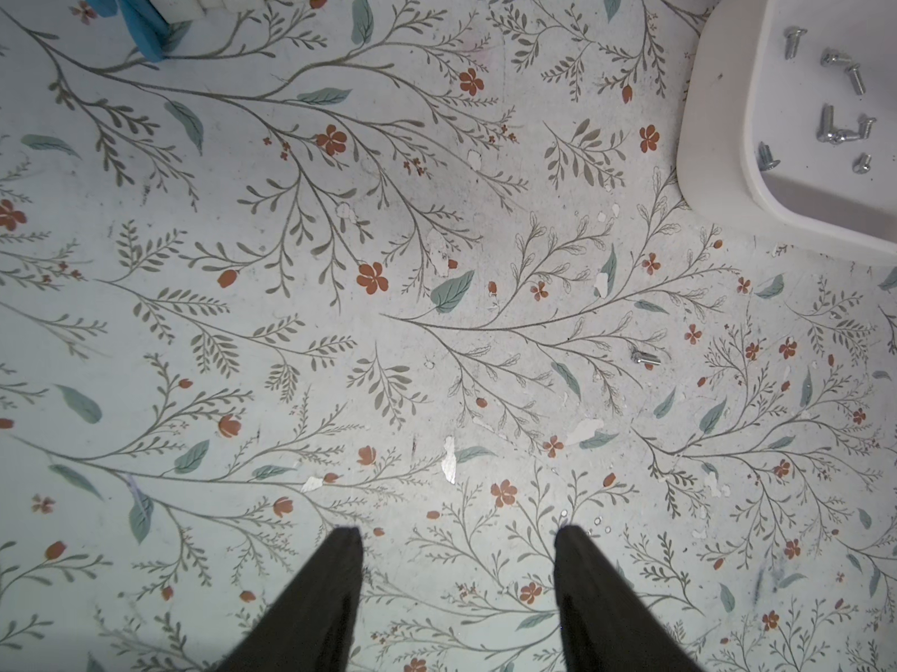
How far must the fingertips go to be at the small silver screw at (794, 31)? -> The small silver screw at (794, 31) is located 0.369 meters from the end effector's fingertips.
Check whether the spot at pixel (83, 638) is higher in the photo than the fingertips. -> No.
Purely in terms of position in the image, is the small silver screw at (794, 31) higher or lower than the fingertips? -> The small silver screw at (794, 31) is higher in the image.
